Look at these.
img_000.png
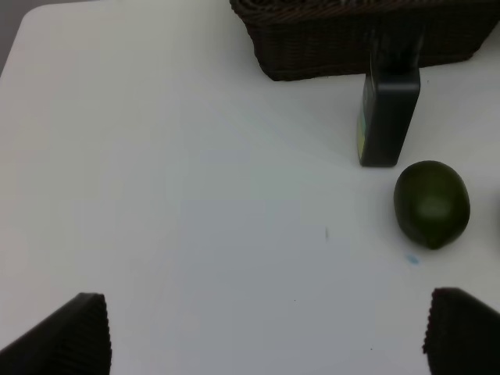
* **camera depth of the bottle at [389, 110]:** 38.1 cm
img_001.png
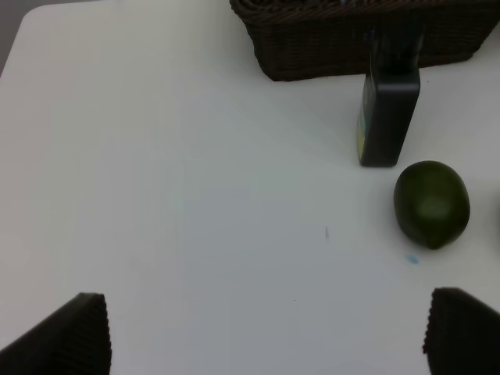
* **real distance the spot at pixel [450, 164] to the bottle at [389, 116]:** 10.0 cm
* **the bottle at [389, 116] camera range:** 38.8 cm
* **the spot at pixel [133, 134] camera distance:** 48.2 cm
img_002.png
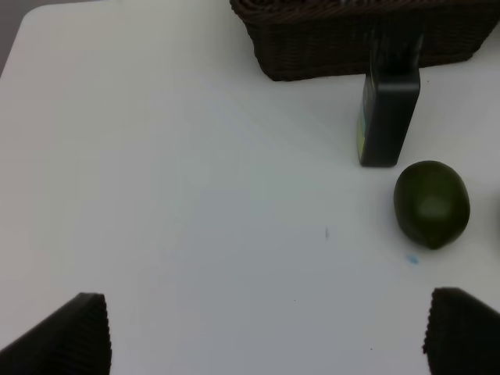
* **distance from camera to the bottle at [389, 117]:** 38.9 cm
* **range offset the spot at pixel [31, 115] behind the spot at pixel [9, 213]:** 6.9 cm
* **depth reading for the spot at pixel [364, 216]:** 41.7 cm
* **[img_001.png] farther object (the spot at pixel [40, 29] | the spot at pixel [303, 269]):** the spot at pixel [40, 29]
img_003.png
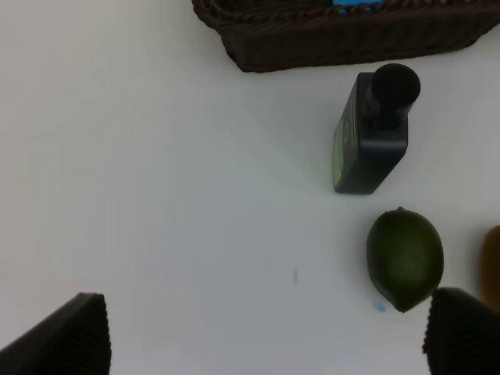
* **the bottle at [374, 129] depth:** 33.2 cm
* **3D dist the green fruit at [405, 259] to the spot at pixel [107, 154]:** 27.6 cm
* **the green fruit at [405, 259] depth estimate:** 36.3 cm
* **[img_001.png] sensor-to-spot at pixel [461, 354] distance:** 10.0 cm
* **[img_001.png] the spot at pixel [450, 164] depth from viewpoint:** 44.6 cm
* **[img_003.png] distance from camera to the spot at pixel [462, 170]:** 44.5 cm
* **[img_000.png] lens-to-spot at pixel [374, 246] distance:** 39.9 cm
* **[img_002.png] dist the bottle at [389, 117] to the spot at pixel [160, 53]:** 29.1 cm
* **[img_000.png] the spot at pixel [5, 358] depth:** 8.9 cm
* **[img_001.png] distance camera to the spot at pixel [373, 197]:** 42.8 cm
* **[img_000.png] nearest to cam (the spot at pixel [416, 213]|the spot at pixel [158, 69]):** the spot at pixel [416, 213]
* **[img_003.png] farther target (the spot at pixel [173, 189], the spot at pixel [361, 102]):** the spot at pixel [173, 189]
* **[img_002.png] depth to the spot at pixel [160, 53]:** 55.3 cm
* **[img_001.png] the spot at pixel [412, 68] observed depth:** 36.9 cm
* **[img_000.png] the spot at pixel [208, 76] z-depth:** 52.7 cm
